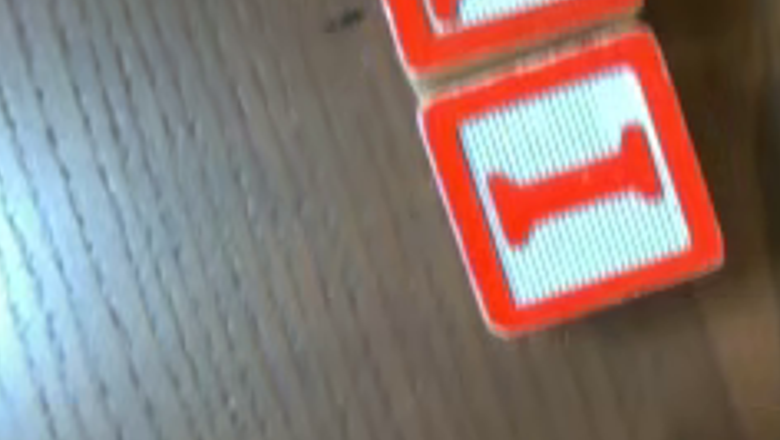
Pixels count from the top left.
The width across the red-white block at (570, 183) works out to three centimetres.
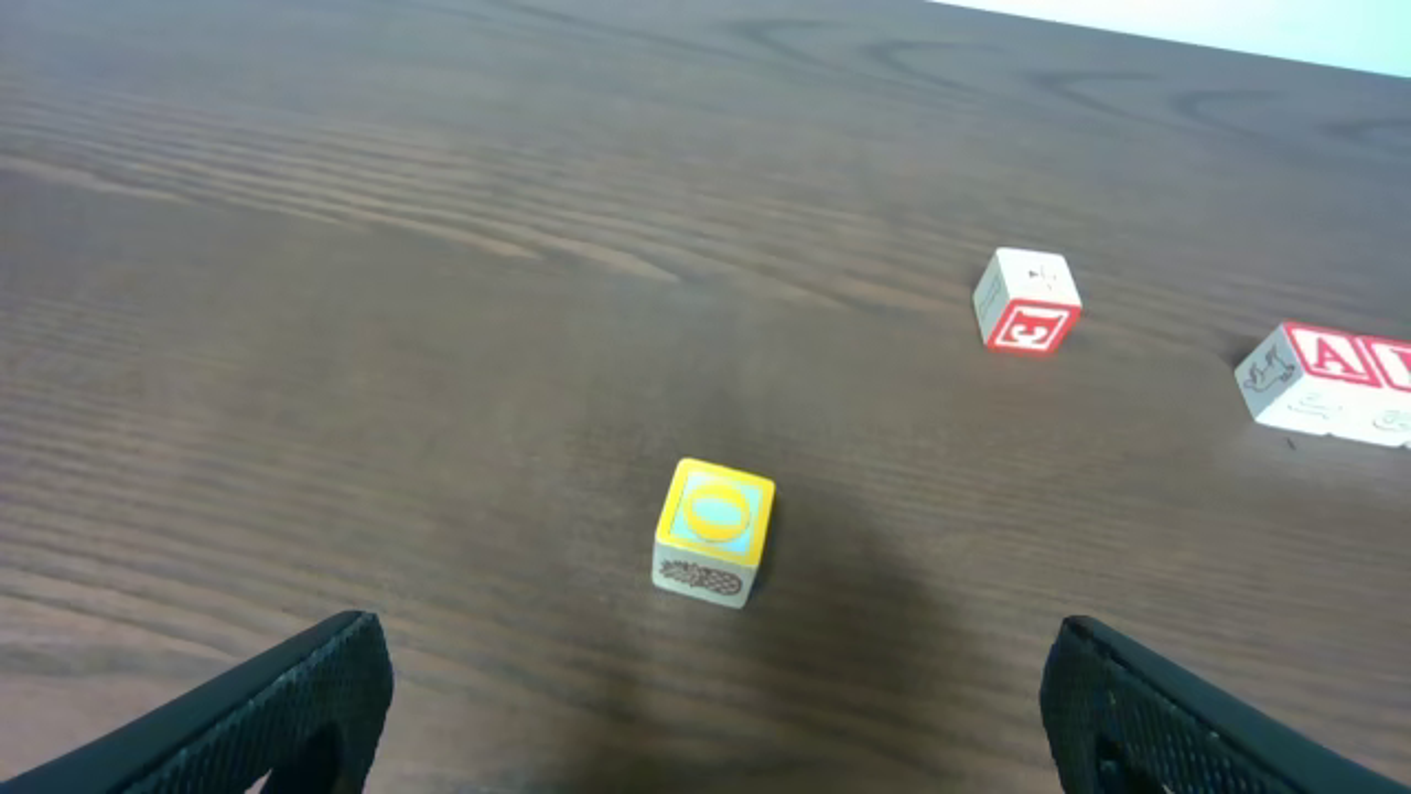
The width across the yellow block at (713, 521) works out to three centimetres.
